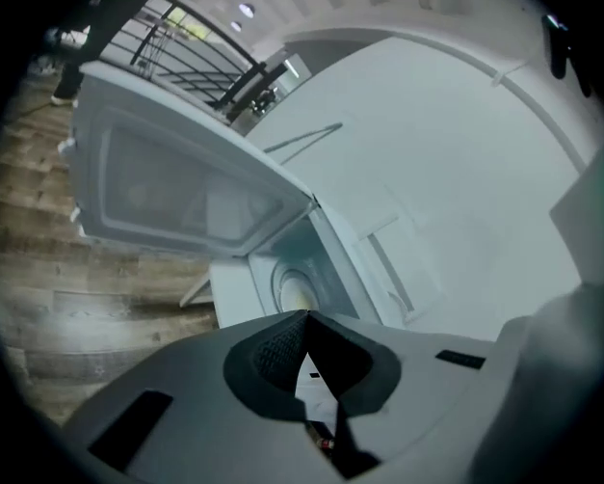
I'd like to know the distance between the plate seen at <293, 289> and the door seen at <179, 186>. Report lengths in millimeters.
about 344 mm

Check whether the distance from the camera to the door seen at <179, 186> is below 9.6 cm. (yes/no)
no

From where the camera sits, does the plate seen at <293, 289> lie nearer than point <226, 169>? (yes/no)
no

